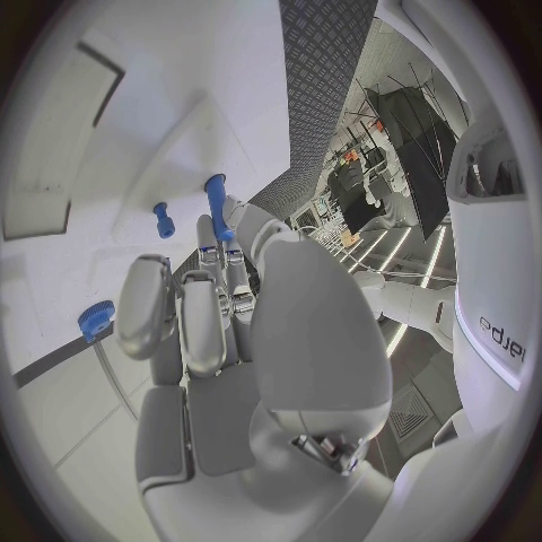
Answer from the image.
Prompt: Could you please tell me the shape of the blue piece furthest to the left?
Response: Round, with a ridged edge

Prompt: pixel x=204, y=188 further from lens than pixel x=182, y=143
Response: Yes

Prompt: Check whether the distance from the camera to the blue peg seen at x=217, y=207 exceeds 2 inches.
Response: Yes

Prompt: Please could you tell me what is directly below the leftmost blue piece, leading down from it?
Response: A thin grey hose or cable

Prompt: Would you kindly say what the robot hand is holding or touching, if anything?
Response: The robot hand appears to be touching a blue, peg-like piece with its fingertips.

